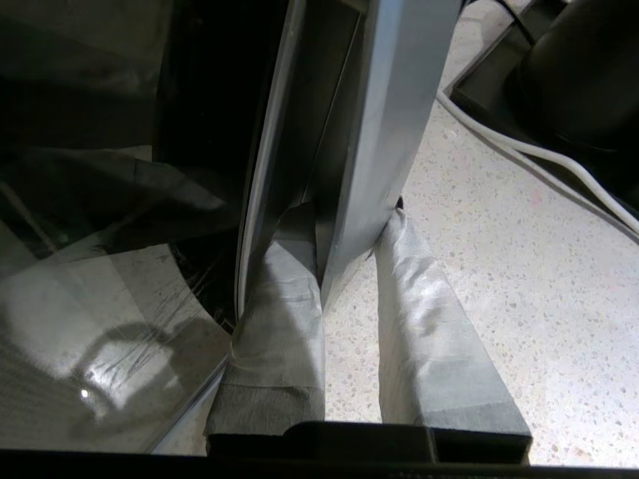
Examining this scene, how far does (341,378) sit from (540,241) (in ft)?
0.686

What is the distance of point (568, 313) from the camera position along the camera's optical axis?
333 millimetres

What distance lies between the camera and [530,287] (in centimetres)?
33.5

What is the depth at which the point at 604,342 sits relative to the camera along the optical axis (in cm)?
33.0

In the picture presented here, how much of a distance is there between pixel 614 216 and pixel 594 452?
203mm

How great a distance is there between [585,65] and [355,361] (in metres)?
0.308

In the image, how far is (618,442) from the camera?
297mm

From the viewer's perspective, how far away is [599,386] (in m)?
0.313

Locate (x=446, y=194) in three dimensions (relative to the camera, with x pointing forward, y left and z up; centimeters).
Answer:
(35.5, -10.3, 3.7)

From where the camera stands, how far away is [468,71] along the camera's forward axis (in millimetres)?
417

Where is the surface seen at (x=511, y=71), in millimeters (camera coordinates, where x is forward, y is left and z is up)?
(438, -194, 170)

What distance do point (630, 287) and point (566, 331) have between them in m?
0.087

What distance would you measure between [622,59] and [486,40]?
0.154m

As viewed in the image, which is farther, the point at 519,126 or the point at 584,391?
the point at 519,126

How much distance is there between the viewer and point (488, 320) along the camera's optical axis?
313mm

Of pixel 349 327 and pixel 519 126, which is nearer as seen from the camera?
pixel 349 327

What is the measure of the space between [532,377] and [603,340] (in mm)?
77

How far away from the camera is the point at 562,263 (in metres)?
0.354

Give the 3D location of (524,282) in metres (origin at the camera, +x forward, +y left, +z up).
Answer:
(0.335, -0.158, -0.033)

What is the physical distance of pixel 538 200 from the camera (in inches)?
14.90
